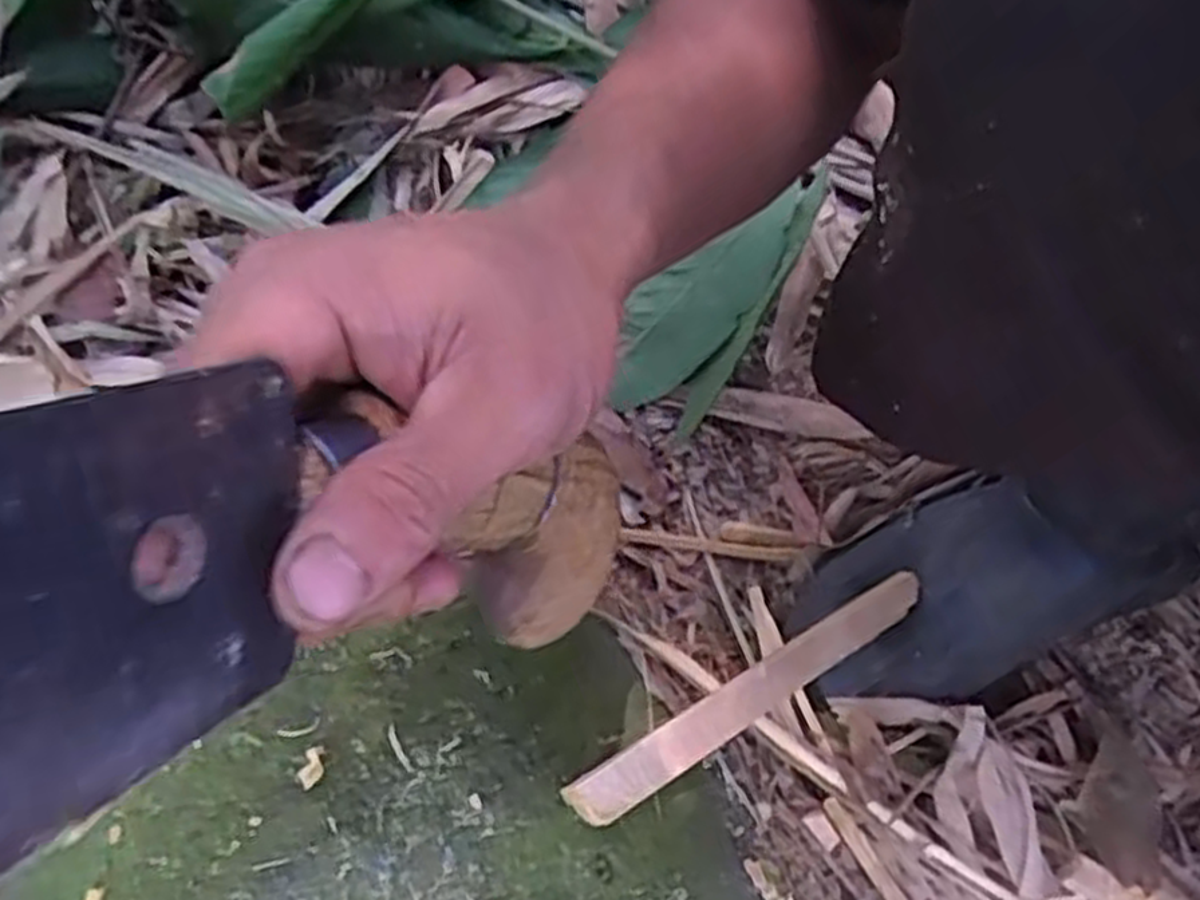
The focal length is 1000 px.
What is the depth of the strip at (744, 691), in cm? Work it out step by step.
Endpoints: (576, 811), (919, 589)
Physical size ≈ 18.9 cm
Size in pixels = √((919 - 576)² + (811 - 589)²) = 409 px
Depth = focal length × physical size / size in pixels = 1000 × 18.9 / 409 = 46.2 cm
